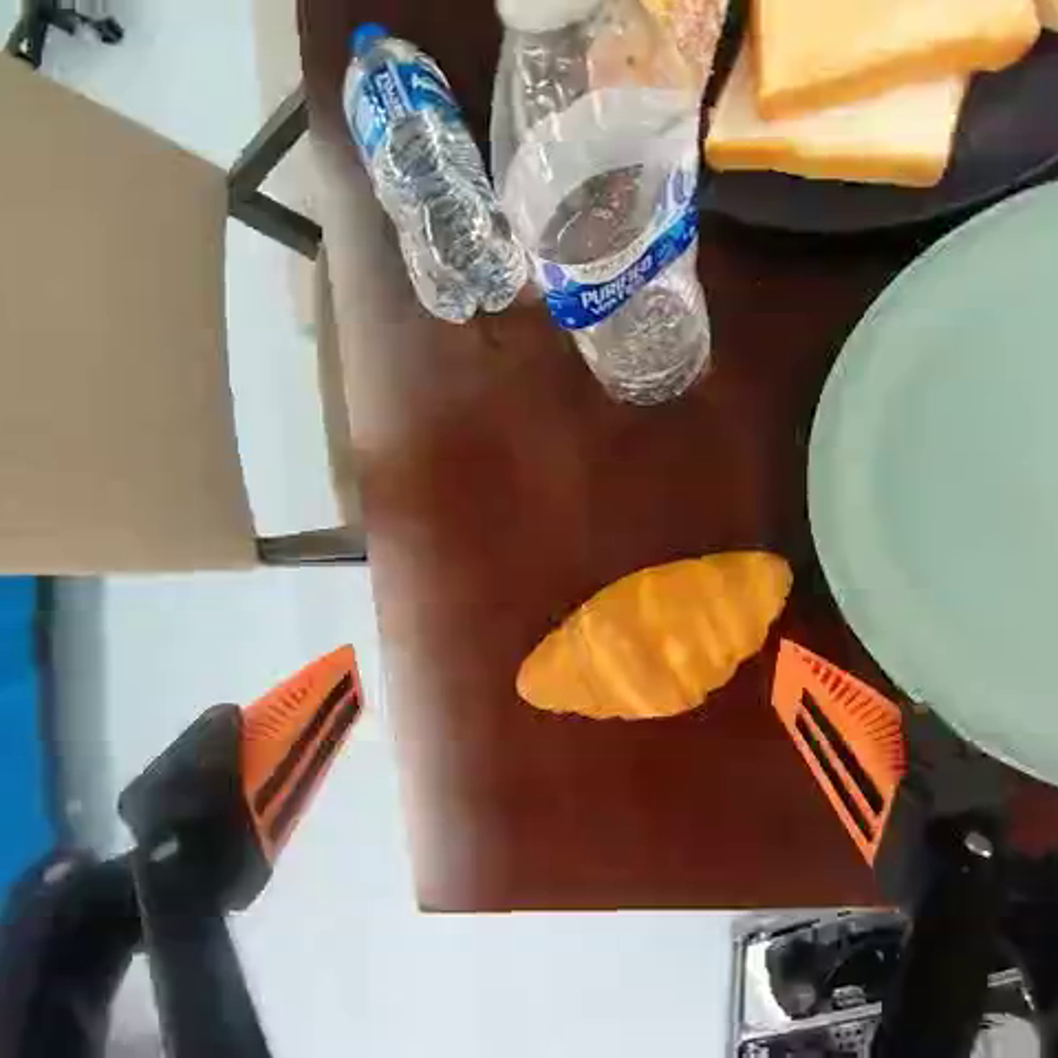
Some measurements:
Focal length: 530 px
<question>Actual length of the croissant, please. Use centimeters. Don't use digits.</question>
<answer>thirteen centimetres</answer>
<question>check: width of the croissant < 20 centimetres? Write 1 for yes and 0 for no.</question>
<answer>1</answer>
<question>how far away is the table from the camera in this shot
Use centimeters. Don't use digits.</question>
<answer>twenty-eight centimetres</answer>
